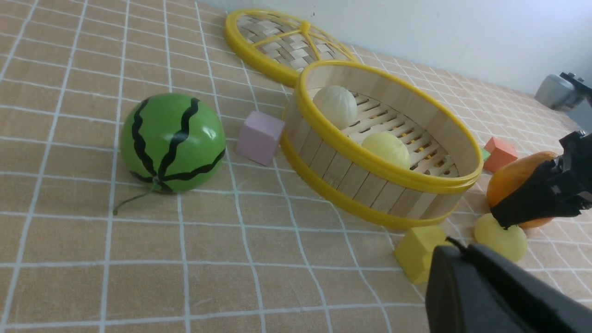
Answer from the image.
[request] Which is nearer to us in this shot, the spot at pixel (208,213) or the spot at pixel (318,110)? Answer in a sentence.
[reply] Looking at the spot at pixel (208,213) and the spot at pixel (318,110), what sits nearer the lens is the spot at pixel (208,213).
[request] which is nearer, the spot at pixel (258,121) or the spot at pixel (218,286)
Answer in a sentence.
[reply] For the spot at pixel (258,121) versus the spot at pixel (218,286), closer to the camera is the spot at pixel (218,286).
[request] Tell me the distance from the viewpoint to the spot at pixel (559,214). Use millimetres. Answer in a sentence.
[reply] Looking through the camera, the spot at pixel (559,214) is about 394 mm away.
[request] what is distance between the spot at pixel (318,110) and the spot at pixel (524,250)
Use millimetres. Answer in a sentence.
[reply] Between the spot at pixel (318,110) and the spot at pixel (524,250), the distance is 257 mm.
